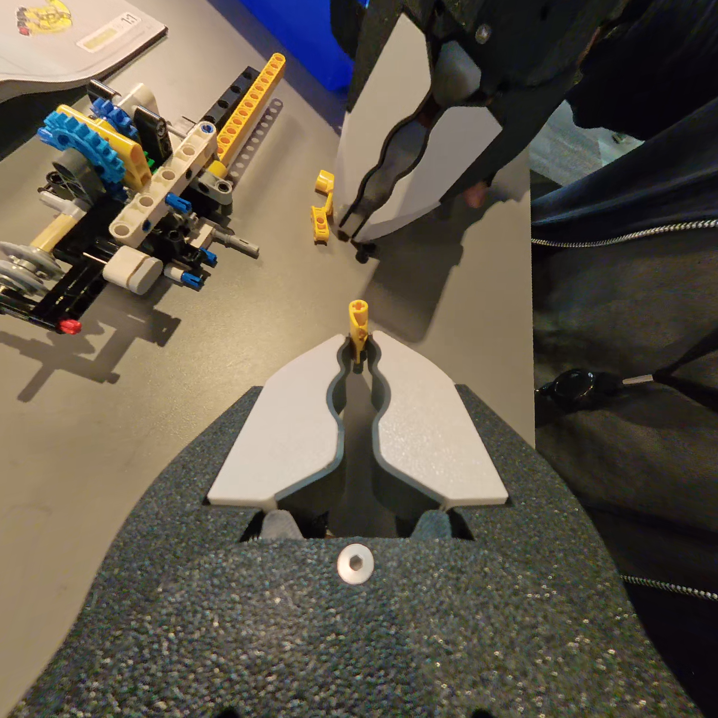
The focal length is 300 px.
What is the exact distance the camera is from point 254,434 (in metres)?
0.079

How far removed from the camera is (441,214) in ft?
0.755

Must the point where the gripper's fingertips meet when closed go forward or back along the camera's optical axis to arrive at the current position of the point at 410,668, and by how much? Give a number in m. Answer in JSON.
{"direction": "back", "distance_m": 0.105}

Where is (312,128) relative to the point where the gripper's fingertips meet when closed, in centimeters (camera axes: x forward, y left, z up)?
(6.8, 3.2, 15.3)

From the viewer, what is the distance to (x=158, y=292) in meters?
0.149

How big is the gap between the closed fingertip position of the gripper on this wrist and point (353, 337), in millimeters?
20

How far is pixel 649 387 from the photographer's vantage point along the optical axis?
0.183m

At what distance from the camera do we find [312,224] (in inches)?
7.37

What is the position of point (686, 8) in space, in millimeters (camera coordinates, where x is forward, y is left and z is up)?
(203, -221, 237)

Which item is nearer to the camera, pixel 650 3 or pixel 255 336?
pixel 255 336

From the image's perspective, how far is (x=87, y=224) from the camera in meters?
0.110

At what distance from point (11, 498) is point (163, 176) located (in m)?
0.138

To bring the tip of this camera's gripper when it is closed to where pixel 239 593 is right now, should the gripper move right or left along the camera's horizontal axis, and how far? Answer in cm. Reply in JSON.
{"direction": "left", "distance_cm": 1.8}

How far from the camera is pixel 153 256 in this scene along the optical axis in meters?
0.149

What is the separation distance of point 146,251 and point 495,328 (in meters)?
0.214

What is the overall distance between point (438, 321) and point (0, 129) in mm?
248

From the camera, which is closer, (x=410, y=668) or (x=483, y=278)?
(x=410, y=668)

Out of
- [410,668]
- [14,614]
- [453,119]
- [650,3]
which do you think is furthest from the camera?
[650,3]

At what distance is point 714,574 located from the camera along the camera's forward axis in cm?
14.9

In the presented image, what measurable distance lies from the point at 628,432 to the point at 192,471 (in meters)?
0.239

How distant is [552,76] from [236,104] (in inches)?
6.62

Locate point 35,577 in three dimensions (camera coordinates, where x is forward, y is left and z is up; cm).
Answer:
(10.8, 11.6, -7.8)

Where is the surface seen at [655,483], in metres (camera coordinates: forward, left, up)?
(0.173, -0.170, -0.071)

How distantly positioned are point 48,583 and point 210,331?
0.363 feet

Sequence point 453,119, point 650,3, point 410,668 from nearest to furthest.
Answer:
point 410,668 → point 453,119 → point 650,3

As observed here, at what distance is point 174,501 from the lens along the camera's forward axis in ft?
0.207

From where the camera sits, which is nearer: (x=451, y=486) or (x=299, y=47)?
(x=451, y=486)
